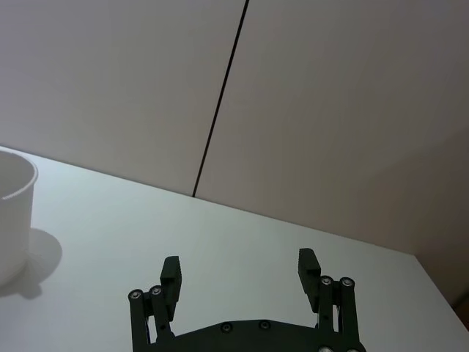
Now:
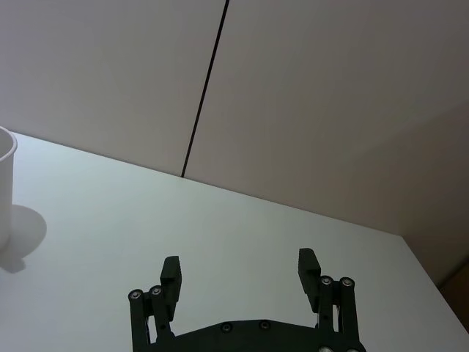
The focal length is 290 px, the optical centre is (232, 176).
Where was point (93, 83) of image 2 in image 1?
[107, 107]
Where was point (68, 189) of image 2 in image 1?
[82, 211]
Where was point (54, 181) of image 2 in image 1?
[69, 203]
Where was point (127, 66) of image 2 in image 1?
[140, 90]
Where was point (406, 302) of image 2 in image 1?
[422, 326]
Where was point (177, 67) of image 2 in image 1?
[190, 91]
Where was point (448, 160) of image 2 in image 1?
[461, 179]
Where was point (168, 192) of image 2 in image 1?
[180, 213]
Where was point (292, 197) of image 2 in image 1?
[303, 216]
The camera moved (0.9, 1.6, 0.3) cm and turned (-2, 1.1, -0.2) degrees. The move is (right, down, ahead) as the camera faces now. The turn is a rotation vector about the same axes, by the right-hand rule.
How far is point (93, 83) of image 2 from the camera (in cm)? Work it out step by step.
In image 1: (107, 107)
Lens distortion: small
Corrected for the turn = (107, 107) rotated by (2, -1.1, 0.2) degrees = (99, 95)
Disparity in y = 95 - 83 = 12 px
Pixels from centre = 95 - 176 = -81 px
Depth = (focal length · move down - pixels from centre · move ahead) / disparity = (290 · 1.6 - (-81) · 0.3) / 12 = (464 - (-24.3)) / 12 = 488.3 / 12 = 40.7 cm
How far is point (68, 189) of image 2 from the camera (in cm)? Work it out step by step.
In image 1: (82, 211)
Lens distortion: small
Corrected for the turn = (82, 211) rotated by (2, -1.1, 0.2) degrees = (75, 201)
Disparity in y = 201 - 189 = 12 px
Pixels from centre = 201 - 176 = 25 px
Depth = (focal length · move down - pixels from centre · move ahead) / disparity = (290 · 1.6 - 25 · 0.3) / 12 = (464 - 7.5) / 12 = 456.5 / 12 = 38.0 cm
